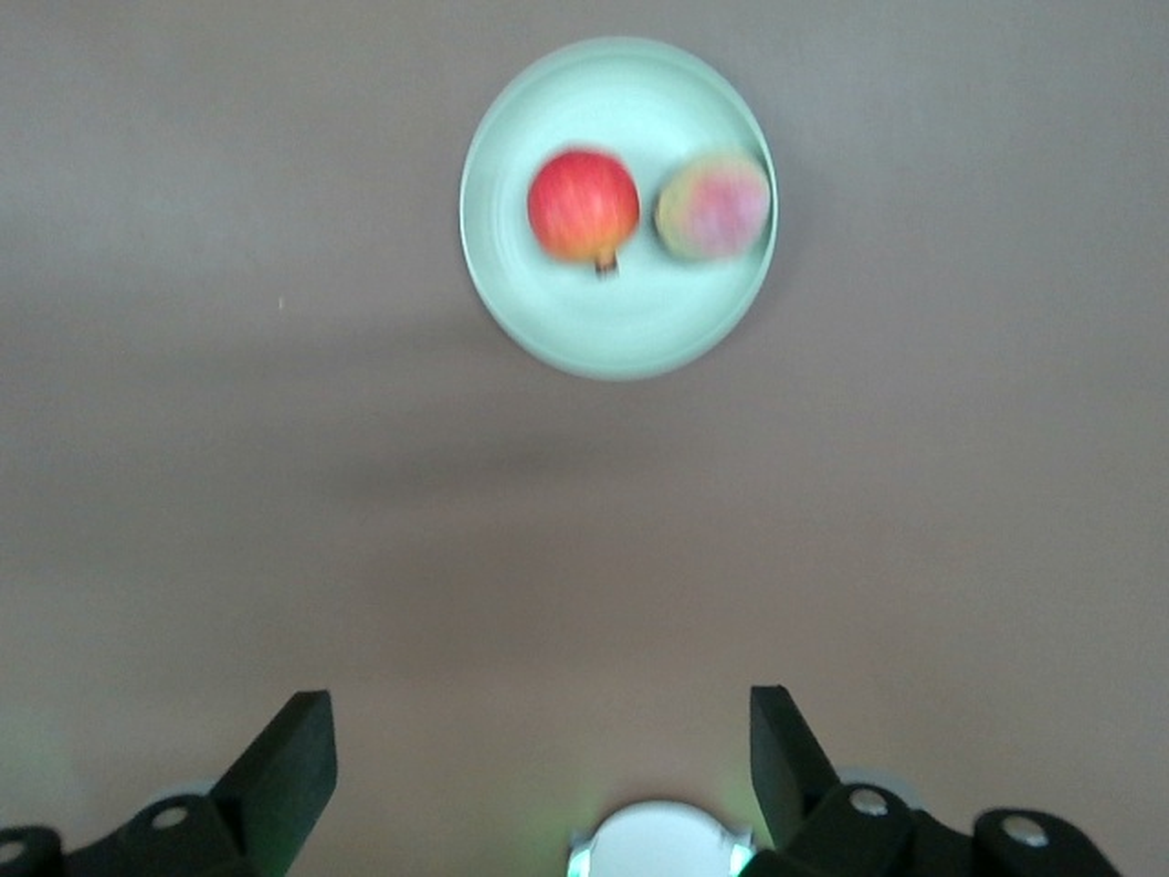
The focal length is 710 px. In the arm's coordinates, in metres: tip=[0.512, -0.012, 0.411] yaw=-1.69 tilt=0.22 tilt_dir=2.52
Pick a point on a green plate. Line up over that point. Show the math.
Green plate: pixel (605, 112)
Going straight down, the gripper lands at: (624, 362)
Offset right in the image ≈ -0.014 m
Offset up in the image ≈ 0.176 m
Image right, in the arm's axes = (cos(yaw), sin(yaw)) = (cos(-1.69), sin(-1.69)) = (-0.119, -0.993)
Image up, in the arm's axes = (-sin(yaw), cos(yaw)) = (0.993, -0.119)
Move = offset right * image right + offset up * image up = -0.014 * (-0.119, -0.993) + 0.176 * (0.993, -0.119) = (0.176, -0.007) m
Goal = tip + move = (0.512, -0.012) + (0.176, -0.007) = (0.688, -0.019) m
Distance to move = sqrt(0.176^2 + (-0.007)^2) = 0.176 m
Lined up before the move (within 0.02 m)? 0.176 >= 0.02, so no
